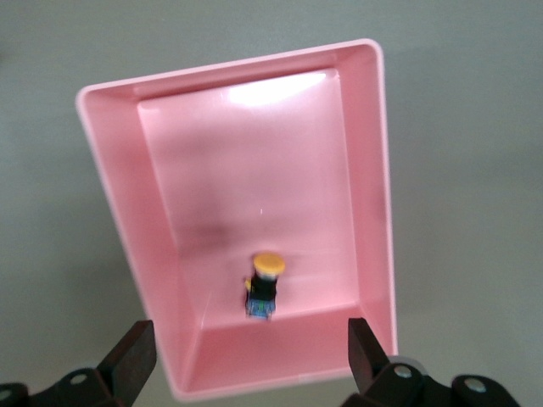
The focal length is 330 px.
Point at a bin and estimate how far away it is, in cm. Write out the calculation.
Location: (372, 186)
Endpoints: (124, 246), (390, 201)
Apparent size = √((390 - 124)² + (246 - 201)²) = 270 px
Actual size ≈ 24.4 cm
Distance from the camera = focal length · actual size / apparent size = 330 · 24.4 / 270 = 29.8 cm
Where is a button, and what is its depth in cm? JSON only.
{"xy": [264, 285], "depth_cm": 40.1}
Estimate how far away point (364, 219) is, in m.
0.363
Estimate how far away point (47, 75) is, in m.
0.339
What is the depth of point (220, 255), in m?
0.412
